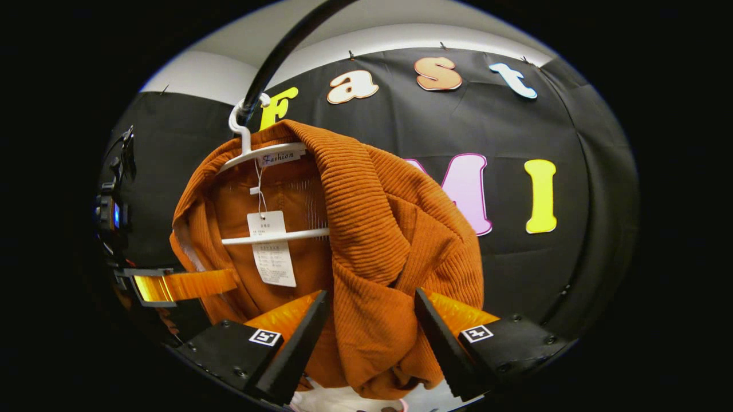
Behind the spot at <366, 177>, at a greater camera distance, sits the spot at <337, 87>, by 49 cm.
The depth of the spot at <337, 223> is 12 cm.
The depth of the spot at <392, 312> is 11 cm.
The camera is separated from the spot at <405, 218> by 13 cm.
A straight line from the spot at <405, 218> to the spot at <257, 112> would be 112 cm long.
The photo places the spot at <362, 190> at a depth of 12 cm.
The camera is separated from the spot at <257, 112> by 76 cm.
